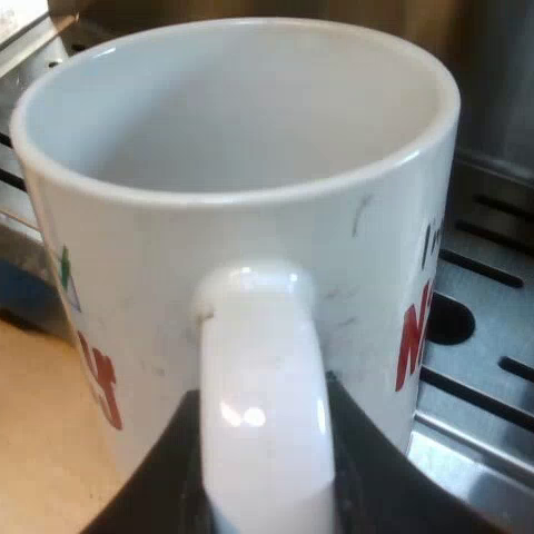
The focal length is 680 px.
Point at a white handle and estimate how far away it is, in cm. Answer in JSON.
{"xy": [266, 427], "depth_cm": 8.4}
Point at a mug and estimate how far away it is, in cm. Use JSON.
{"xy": [236, 177], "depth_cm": 17.7}
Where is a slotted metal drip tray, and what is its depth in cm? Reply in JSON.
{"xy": [505, 431], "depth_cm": 19.6}
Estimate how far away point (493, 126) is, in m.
0.242
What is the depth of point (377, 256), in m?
0.116
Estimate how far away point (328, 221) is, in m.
0.105
